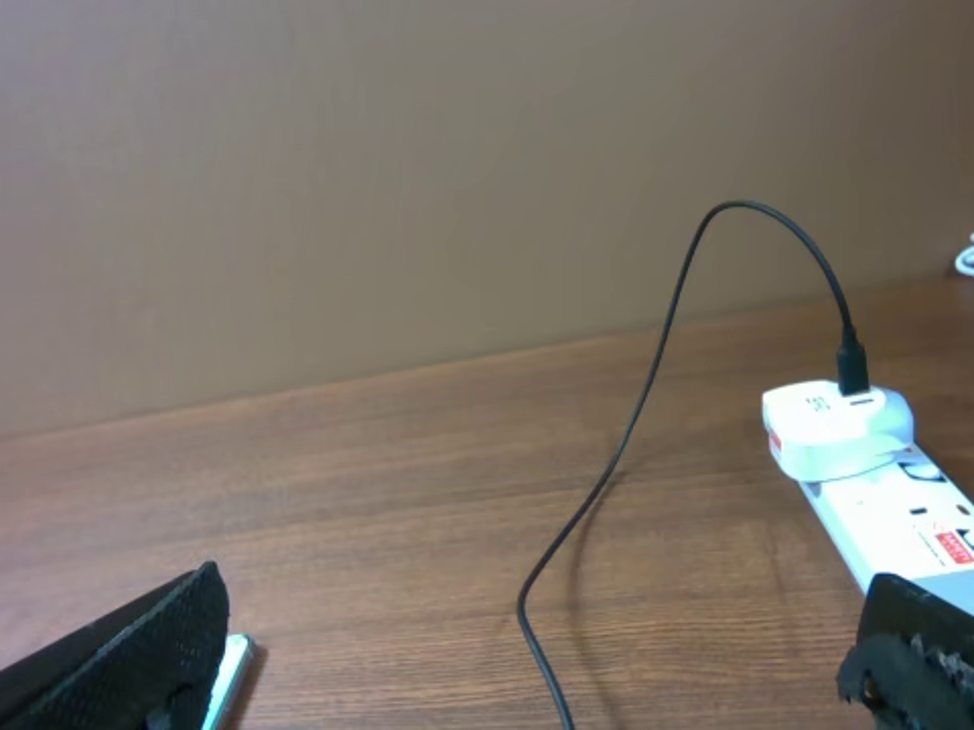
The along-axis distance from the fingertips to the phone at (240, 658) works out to 0.177 metres.
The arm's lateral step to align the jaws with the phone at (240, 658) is 0.162 metres left.
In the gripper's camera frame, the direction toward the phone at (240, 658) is down.
